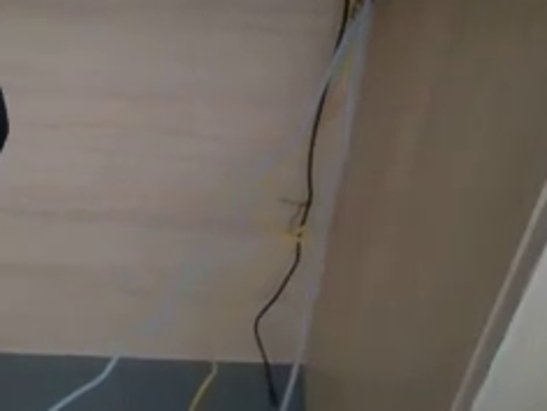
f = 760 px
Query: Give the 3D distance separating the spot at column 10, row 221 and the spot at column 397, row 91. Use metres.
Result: 0.593 m
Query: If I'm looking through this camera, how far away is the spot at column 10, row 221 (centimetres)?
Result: 104.5 cm
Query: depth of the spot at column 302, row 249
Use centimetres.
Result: 106.5 cm
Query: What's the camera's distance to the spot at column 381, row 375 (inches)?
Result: 30.3 in
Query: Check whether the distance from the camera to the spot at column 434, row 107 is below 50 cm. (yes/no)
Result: no
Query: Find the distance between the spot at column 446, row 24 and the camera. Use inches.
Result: 23.3 in
